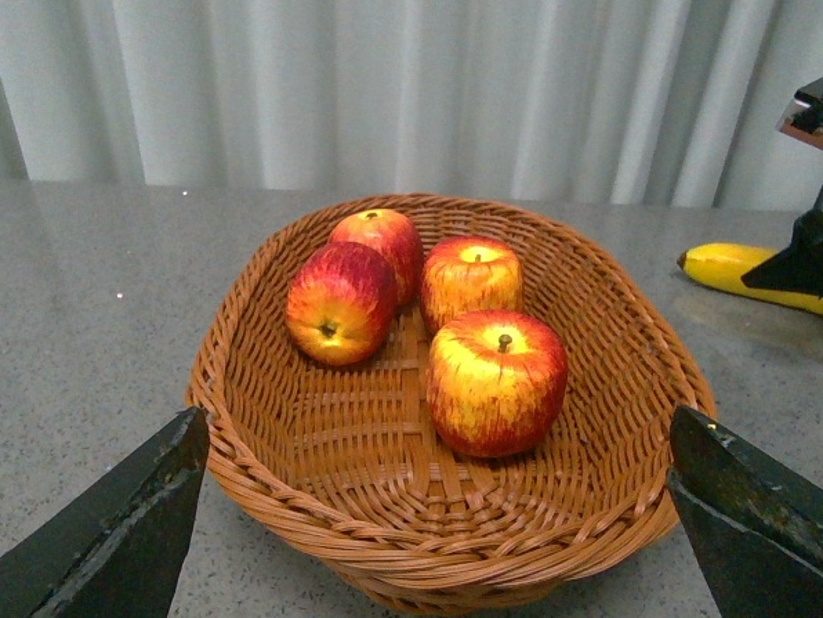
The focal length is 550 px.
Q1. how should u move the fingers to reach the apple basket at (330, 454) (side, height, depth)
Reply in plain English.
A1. Travel 0.034 m to the left, 0.137 m down and 0.125 m forward.

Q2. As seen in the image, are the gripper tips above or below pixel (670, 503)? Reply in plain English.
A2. In the image, the gripper tips are above pixel (670, 503).

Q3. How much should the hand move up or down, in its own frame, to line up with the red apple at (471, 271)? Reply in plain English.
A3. The up/down move of the end effector in its own frame that lines it up with the red apple at (471, 271) is 0.082 m down.

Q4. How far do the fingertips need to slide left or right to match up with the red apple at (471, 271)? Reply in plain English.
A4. Something like 0.046 m to the right.

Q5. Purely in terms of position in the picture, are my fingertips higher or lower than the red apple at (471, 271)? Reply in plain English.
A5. The fingertips are lower in the picture.

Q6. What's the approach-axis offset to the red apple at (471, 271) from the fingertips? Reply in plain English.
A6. Around 0.218 m to go.

